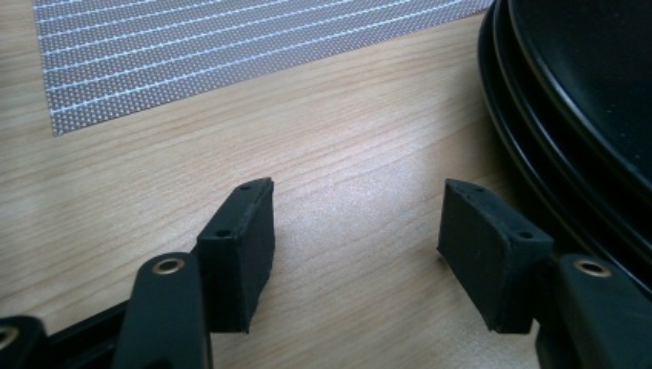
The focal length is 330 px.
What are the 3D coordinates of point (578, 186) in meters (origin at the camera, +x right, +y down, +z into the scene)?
(0.071, 0.000, 0.093)

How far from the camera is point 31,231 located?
0.104m

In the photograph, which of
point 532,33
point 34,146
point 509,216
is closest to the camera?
point 509,216

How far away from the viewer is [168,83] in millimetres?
141

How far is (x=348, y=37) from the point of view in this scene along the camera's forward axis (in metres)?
0.165

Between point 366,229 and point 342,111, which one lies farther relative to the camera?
point 342,111

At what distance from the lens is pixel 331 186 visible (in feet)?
0.394

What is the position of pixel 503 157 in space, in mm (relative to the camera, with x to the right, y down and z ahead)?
(71, -11, 133)

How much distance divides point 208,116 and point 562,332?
0.421 feet

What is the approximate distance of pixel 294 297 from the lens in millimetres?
100

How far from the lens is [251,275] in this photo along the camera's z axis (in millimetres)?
74

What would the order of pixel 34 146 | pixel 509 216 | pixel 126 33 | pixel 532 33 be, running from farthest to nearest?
pixel 126 33 > pixel 34 146 > pixel 532 33 > pixel 509 216

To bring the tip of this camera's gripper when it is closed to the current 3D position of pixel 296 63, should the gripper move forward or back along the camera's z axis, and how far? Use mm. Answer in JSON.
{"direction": "forward", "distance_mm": 40}

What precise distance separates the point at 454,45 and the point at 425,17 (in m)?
0.025

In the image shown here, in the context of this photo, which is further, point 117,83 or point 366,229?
point 117,83

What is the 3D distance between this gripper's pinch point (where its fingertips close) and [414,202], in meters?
0.022

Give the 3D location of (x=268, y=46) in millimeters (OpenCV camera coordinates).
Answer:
(-27, -66, 158)

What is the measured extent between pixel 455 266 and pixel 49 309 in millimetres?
114

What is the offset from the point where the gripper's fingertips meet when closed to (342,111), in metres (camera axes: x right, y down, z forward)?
(-0.004, -0.037, 0.027)

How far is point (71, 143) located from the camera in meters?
0.122

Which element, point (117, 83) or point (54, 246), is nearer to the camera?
point (54, 246)

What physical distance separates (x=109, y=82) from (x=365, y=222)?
0.121 meters

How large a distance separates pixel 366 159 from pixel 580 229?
0.069m

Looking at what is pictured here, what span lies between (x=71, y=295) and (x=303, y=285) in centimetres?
6.7

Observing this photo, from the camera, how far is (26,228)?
4.12 inches

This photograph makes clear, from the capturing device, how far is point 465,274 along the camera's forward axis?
0.082 metres

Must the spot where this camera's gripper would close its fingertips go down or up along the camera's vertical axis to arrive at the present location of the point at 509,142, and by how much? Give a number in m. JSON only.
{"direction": "up", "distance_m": 0.020}
